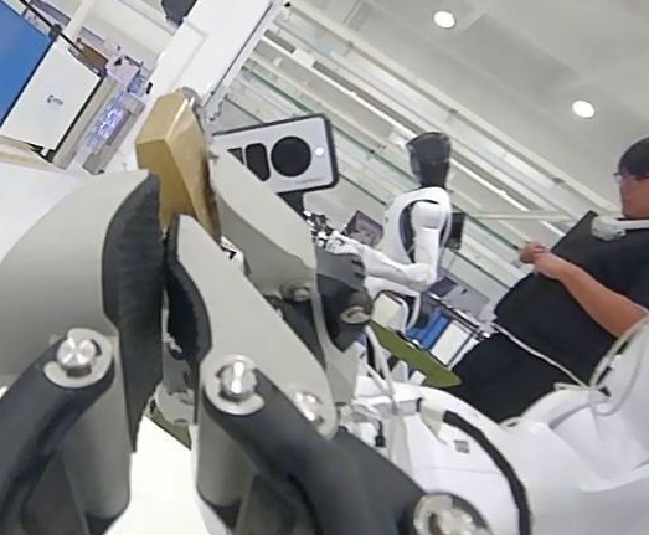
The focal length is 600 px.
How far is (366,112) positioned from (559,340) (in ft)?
18.657

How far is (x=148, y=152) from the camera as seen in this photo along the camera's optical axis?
0.148 meters

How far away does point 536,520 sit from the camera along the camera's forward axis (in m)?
0.496

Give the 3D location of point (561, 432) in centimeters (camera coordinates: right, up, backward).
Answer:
(18.9, -13.3, -54.1)

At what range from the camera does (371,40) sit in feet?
23.675

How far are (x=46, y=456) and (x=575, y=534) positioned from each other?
1.659 ft

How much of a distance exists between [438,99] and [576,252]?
574.7cm

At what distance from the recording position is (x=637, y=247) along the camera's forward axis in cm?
181.2

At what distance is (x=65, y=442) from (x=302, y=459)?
0.036 meters

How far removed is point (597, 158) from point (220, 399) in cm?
805.8

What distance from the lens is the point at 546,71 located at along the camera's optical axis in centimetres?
718.8

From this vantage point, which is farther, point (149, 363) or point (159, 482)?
point (159, 482)

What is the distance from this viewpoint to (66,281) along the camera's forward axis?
106mm

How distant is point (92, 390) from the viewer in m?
0.092

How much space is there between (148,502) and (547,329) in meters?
1.500

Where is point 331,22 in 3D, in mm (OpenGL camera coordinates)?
(110, 2895, -7060)

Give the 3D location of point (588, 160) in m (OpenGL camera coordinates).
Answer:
(2.952, 1.222, -7.436)

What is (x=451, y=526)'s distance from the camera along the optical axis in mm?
88

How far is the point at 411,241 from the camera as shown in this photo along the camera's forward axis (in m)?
2.415
